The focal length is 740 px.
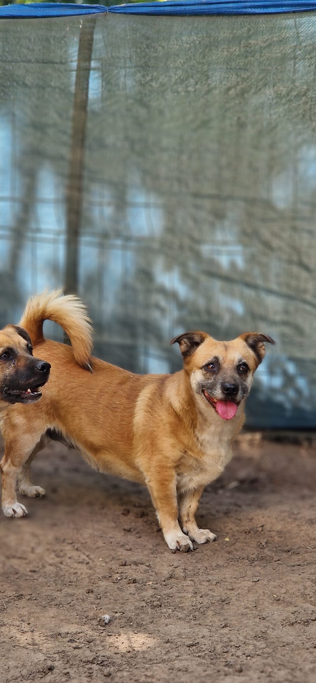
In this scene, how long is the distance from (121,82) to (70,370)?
2.40m

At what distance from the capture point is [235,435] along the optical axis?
14.9ft

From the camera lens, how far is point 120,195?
6.14 metres

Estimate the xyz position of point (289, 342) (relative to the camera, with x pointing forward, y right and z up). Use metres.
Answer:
(6.22, 1.11, -0.01)

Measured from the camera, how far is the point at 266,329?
6234mm

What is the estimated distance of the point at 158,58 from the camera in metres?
5.65

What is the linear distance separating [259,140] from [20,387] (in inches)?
115

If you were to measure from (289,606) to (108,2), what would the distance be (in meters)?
10.1

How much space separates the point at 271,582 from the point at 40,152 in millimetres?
3896

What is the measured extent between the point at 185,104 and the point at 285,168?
3.06 feet

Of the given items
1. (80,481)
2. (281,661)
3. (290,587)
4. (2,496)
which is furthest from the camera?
(80,481)

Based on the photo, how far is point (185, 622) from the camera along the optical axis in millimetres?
3555

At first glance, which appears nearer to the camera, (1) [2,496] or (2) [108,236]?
(1) [2,496]

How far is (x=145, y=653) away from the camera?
3.28 meters

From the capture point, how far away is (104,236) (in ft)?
20.5

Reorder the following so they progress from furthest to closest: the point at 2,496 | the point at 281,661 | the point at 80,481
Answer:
1. the point at 80,481
2. the point at 2,496
3. the point at 281,661

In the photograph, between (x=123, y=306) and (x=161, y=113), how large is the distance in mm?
1610

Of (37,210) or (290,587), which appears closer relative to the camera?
(290,587)

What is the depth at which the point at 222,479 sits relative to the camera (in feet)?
19.9

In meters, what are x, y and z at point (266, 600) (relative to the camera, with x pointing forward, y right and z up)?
(3.72, 0.55, -1.31)

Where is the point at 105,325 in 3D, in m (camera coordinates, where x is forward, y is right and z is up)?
(6.42, -0.46, 0.14)

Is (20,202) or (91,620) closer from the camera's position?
(91,620)

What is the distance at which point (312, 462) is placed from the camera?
6326mm
